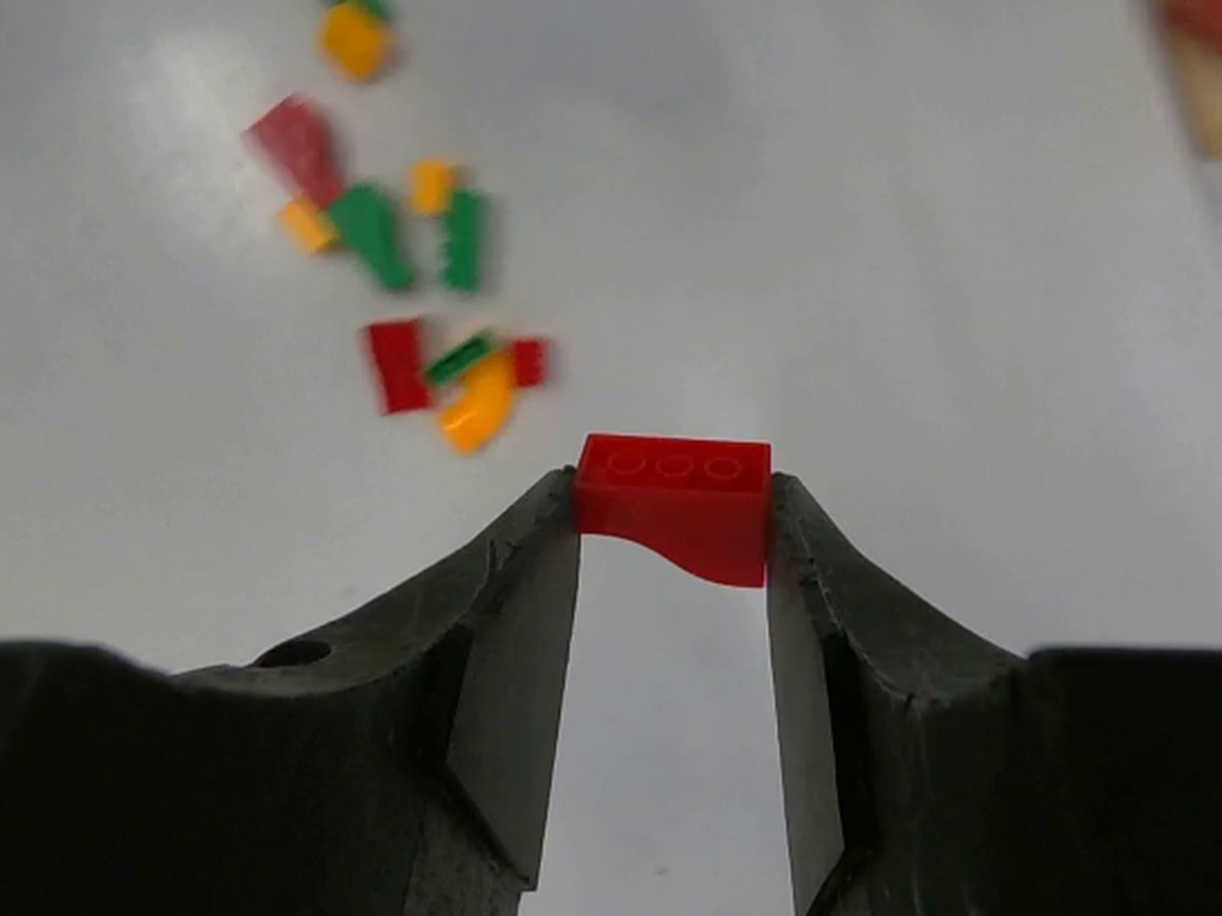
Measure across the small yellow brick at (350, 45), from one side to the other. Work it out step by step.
Physical size ~ 1.8 cm
Opposite edges: (336, 60), (377, 19)
Size in pixels = sqrt((377 - 336)**2 + (60 - 19)**2) = 58 px
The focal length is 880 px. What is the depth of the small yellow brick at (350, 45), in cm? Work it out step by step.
Distance = focal length * physical size / size in pixels = 880 * 1.8 / 58 = 27.3 cm
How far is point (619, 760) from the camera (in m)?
0.333
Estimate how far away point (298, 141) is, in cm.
26.9
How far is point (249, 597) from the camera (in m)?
0.304
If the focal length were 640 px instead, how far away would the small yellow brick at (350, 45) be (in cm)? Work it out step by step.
Distance = focal length * physical size / size in pixels = 640 * 1.8 / 58 = 19.9 cm
